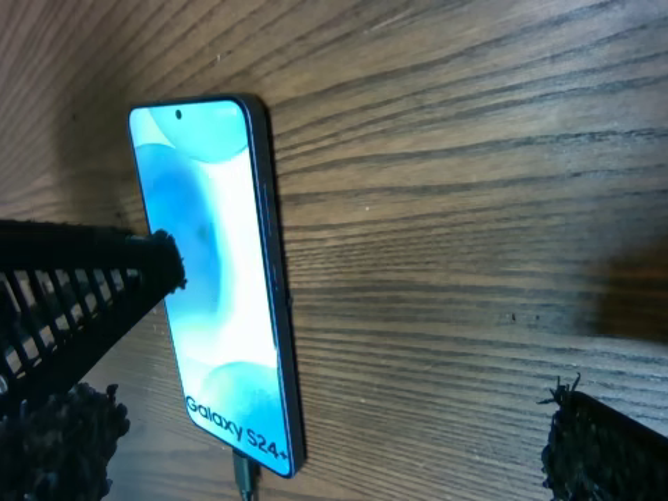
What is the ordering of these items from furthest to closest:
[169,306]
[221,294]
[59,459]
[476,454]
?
[169,306] > [221,294] > [476,454] > [59,459]

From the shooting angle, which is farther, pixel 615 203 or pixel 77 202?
pixel 77 202

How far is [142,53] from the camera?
0.593 feet

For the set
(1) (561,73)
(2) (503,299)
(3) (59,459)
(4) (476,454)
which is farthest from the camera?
(4) (476,454)

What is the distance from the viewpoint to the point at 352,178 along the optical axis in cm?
13.9

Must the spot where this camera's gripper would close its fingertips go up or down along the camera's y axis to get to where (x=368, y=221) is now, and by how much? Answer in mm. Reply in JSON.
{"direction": "up", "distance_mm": 43}

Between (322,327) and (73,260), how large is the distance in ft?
0.281

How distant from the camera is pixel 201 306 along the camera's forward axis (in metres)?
0.193

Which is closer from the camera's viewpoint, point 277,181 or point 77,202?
point 277,181

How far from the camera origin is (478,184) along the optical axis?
116mm

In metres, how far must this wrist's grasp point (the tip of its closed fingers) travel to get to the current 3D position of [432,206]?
0.062

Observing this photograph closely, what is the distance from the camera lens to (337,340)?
163 millimetres

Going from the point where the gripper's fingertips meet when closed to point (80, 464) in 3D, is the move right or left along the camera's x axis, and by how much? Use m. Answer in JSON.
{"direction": "left", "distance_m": 0.047}

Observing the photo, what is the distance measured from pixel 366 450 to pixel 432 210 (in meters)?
0.099

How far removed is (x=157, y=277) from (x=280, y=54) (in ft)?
0.309

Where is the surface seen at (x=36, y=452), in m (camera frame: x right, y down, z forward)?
(-0.046, 0.032, 0.070)

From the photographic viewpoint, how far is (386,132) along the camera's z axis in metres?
0.127

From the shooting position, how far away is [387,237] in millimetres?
137

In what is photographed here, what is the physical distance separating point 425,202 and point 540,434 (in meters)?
0.073

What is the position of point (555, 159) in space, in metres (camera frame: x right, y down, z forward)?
(0.051, -0.021, 0.103)

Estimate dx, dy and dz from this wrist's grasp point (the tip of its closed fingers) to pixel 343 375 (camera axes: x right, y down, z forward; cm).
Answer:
(0.3, 1.1, 7.2)

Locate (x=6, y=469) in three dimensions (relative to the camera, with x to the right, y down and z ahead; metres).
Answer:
(-0.047, 0.031, 0.064)

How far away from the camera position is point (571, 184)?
10.3 centimetres

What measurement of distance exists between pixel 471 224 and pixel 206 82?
10.8 cm

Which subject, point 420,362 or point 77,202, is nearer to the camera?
point 420,362

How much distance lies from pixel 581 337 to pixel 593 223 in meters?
0.030

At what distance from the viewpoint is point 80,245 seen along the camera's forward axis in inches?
5.76
